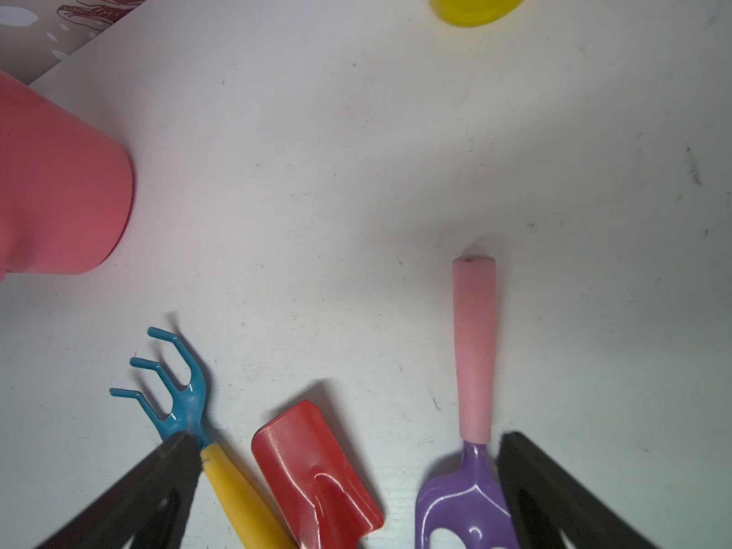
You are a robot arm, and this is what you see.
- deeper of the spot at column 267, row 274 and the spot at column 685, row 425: spot at column 267, row 274
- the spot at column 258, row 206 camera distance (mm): 276
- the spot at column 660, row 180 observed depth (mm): 186
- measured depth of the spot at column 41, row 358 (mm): 353
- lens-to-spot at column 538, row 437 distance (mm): 188
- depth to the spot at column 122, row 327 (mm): 313
